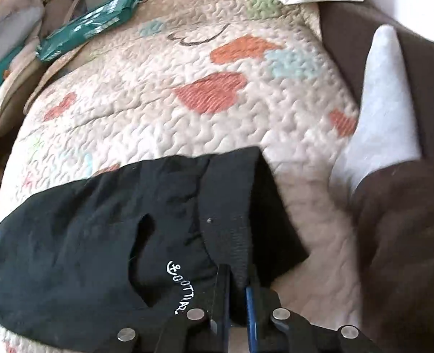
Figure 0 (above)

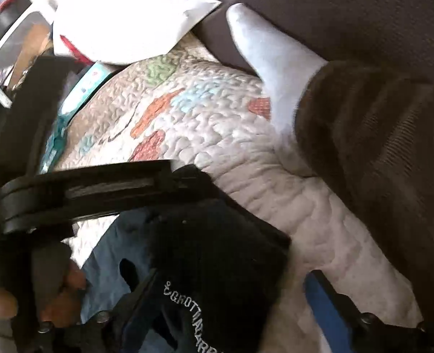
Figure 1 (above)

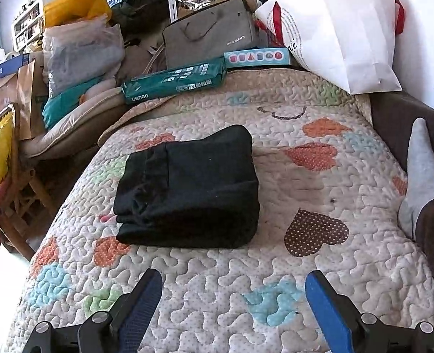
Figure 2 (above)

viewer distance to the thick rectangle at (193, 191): 27 centimetres
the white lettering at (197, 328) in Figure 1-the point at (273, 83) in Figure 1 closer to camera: The white lettering at (197, 328) in Figure 1
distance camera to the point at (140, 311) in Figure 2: 8 centimetres
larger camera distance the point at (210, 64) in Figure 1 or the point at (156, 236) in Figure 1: The point at (210, 64) in Figure 1
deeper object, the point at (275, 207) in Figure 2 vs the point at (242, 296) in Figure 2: The point at (275, 207) in Figure 2
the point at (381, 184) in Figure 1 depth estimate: 8 centimetres
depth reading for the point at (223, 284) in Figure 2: 21 centimetres
